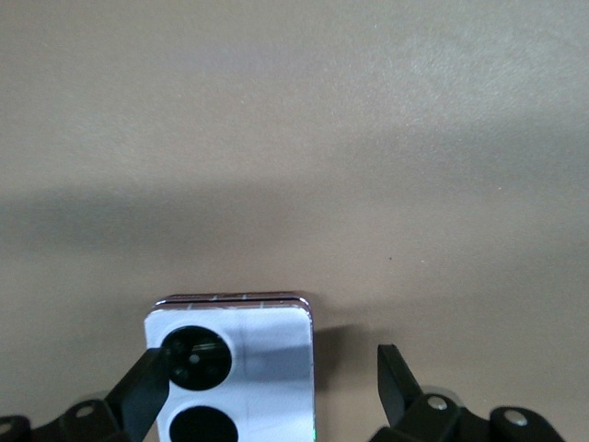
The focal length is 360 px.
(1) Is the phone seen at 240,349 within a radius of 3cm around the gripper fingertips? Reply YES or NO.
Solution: YES
